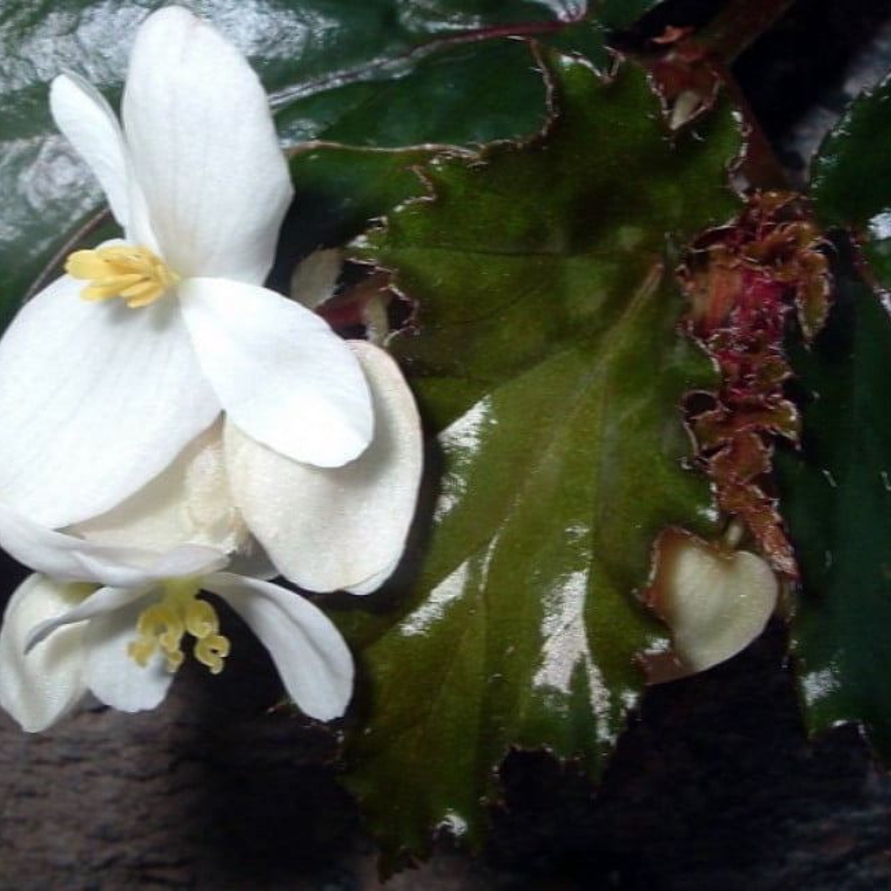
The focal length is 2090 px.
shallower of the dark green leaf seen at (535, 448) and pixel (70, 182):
dark green leaf seen at (535, 448)
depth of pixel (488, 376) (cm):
12.5
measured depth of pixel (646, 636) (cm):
12.5
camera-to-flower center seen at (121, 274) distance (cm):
11.4
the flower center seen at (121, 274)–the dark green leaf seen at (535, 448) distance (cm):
2.9
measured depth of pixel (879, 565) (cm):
13.3
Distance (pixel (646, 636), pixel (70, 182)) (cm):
5.4
